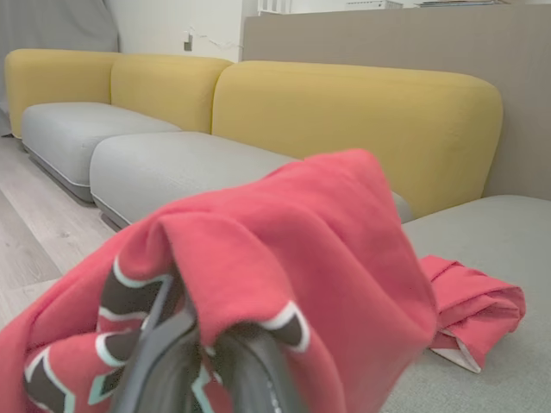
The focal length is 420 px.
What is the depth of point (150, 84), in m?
2.427
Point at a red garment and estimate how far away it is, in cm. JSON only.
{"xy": [480, 303], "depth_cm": 46.9}
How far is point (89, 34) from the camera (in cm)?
339.9
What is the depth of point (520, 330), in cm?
55.0
